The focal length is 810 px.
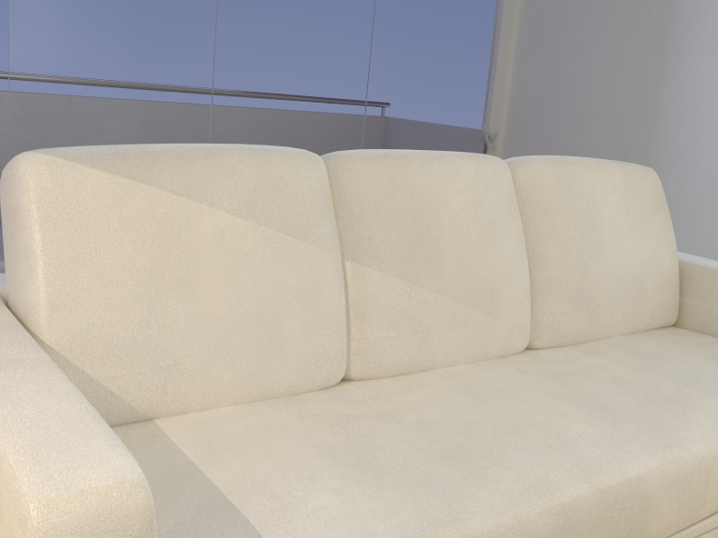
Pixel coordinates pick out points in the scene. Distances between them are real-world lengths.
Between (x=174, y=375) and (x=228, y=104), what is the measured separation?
3.01 meters

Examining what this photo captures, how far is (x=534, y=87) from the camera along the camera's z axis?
519cm

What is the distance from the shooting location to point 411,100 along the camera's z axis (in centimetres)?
496

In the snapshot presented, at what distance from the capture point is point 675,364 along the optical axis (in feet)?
6.60

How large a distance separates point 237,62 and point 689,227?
8.51ft

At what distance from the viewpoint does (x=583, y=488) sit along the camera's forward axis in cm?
138

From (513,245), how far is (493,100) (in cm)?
353

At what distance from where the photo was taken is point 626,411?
169 centimetres

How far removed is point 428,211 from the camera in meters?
1.84

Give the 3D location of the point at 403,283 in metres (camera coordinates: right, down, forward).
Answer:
(0.10, 0.03, 1.77)

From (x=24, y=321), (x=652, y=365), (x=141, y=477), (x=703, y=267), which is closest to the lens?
(x=141, y=477)

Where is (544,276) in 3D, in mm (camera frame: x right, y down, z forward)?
(479, 20, 2072)

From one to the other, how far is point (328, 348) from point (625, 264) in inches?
39.5

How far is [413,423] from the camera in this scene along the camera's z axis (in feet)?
5.07

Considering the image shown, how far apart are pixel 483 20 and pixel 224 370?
4184 mm

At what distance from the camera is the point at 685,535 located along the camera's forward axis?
159 cm

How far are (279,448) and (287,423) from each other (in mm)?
107

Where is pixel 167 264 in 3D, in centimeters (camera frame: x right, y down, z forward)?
(-34, -1, 146)

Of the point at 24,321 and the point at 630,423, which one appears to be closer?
the point at 24,321

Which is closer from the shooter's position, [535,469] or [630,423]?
[535,469]

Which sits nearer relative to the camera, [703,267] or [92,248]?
[92,248]

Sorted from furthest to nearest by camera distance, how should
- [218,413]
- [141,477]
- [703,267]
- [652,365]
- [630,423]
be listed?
1. [703,267]
2. [652,365]
3. [630,423]
4. [218,413]
5. [141,477]

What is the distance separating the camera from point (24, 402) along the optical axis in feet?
3.35
